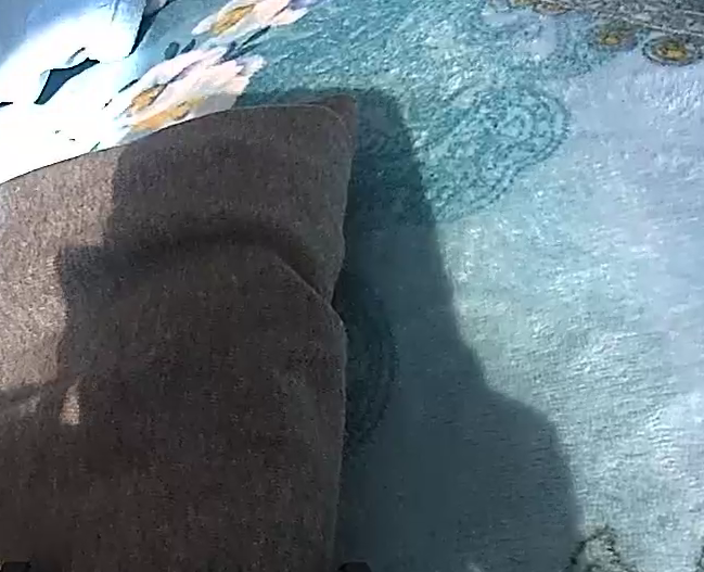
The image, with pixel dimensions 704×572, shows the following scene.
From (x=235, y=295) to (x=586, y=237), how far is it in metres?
0.10

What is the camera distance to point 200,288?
0.15 meters

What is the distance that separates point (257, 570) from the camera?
10.7 cm

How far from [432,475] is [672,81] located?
15.5 cm

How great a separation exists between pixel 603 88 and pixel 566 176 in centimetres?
4.6

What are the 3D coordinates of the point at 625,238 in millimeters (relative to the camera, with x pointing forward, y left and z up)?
(169, -74, 15)

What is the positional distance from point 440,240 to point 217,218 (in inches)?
2.67

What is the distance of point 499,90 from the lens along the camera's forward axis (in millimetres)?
231

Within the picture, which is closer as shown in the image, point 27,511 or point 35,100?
point 27,511

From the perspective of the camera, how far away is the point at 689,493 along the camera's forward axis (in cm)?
12.1

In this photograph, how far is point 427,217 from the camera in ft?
0.67

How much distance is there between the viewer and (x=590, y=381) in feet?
0.48

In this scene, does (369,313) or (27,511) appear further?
(369,313)

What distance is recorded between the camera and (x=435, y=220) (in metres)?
0.20

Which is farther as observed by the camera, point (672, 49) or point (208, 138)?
point (672, 49)

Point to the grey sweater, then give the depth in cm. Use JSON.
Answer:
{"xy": [96, 356], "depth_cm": 14.0}

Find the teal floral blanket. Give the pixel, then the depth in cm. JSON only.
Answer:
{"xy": [670, 356], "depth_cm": 14.3}

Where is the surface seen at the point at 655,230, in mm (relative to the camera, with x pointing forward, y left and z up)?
(167, -83, 18)

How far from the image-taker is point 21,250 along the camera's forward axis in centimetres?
16.9
